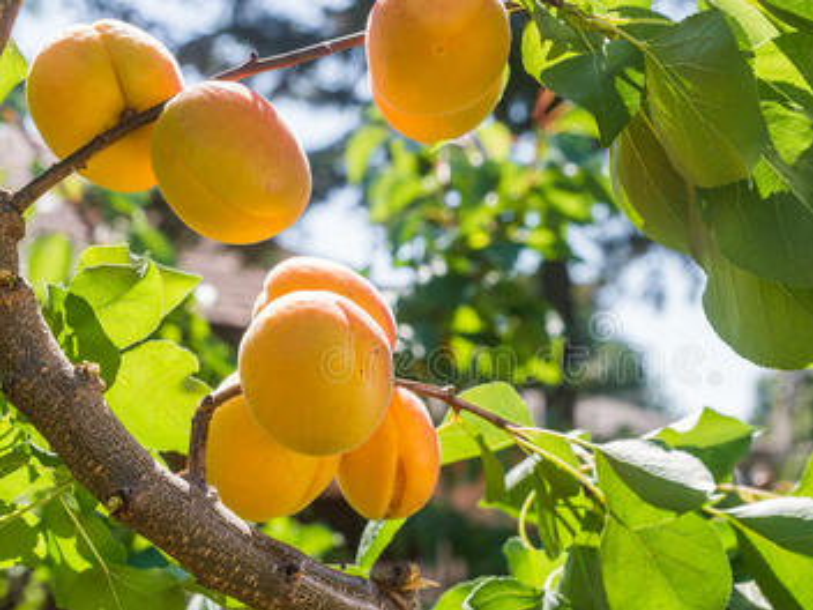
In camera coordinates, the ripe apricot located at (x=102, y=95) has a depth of 40.2 centimetres.
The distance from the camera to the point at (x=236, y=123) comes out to 39.5 centimetres.
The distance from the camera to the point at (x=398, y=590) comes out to 44.5 centimetres.
